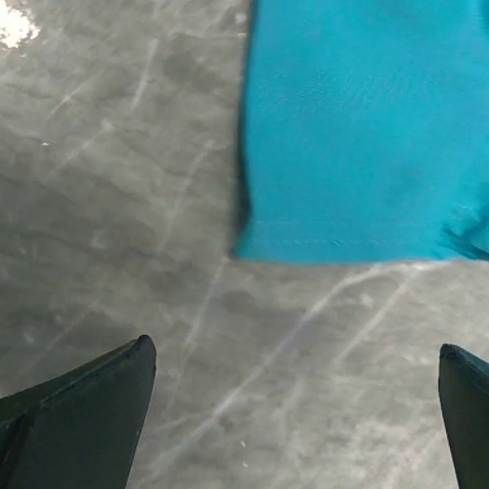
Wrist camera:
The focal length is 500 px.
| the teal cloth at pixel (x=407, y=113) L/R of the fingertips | Right. |
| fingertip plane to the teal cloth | 8.7 cm. |
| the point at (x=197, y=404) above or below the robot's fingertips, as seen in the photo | Below. |
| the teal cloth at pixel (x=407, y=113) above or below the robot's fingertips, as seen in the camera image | Above. |
